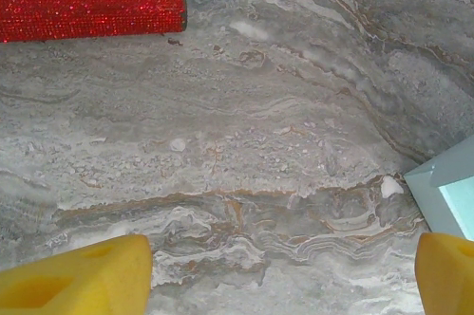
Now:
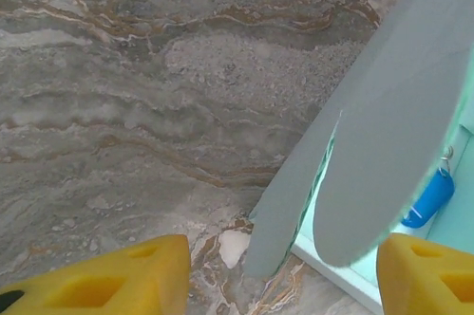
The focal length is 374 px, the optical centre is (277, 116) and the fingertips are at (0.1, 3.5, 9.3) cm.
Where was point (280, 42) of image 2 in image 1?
[456, 82]
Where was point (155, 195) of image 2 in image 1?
[359, 135]
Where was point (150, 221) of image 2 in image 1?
[352, 147]
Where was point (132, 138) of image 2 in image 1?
[358, 96]
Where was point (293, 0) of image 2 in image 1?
[473, 60]
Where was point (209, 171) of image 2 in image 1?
[391, 137]
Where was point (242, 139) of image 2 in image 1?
[415, 130]
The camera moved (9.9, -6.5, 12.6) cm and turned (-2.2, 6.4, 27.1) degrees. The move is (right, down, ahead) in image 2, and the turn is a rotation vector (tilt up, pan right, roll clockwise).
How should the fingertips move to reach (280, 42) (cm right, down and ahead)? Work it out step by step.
Match in image 1: (456, 82)
Lens distortion: small
Without the rotation = (456, 82) rotated by (2.2, -6.4, -27.1) degrees = (373, 4)
Shift in x = 373 − 280 = 93 px
Pixels from centre = 373 − 277 = 96 px
Depth = (focal length × move right − pixels from centre × move ahead) ÷ shift = (374 × 9.9 − 96 × 12.6) ÷ 93 = (3702.6 − 1209.6) ÷ 93 = 2493 ÷ 93 = 26.8 cm
Right of the camera = (x − centre x) × depth ÷ focal length = (280 − 277) × 26.8 ÷ 374 = 0.2 cm
Down from the camera = (y − centre y) × depth ÷ focal length = (42 − 116) × 26.8 ÷ 374 = -5.3 cm
From the fingertips = (right, down, depth) − fingertips = (0.2, -5.3, 26.8) − (0.1, 3.5, 9.3) = (0.1, -8.8, 17.5) cm
Between the fingers? no
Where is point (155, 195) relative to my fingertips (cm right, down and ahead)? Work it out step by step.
Match in image 1: (359, 135)
Lens distortion: small
Without the rotation = (359, 135) rotated by (2.2, -6.4, -27.1) degrees = (314, 92)
Shift in x = 314 − 155 = 159 px
Pixels from centre = 314 − 277 = 37 px
Depth = (focal length × move right − pixels from centre × move ahead) ÷ shift = (374 × 9.9 − 37 × 12.6) ÷ 159 = (3702.6 − 466.2) ÷ 159 = 3236.4 ÷ 159 = 20.4 cm
Right of the camera = (x − centre x) × depth ÷ focal length = (155 − 277) × 20.4 ÷ 374 = -6.7 cm
Down from the camera = (y − centre y) × depth ÷ focal length = (195 − 116) × 20.4 ÷ 374 = 4.3 cm
From the fingertips = (right, down, depth) − fingertips = (-6.7, 4.3, 20.4) − (0.1, 3.5, 9.3) = (-6.8, 0.8, 11.1) cm
Between the fingers? no
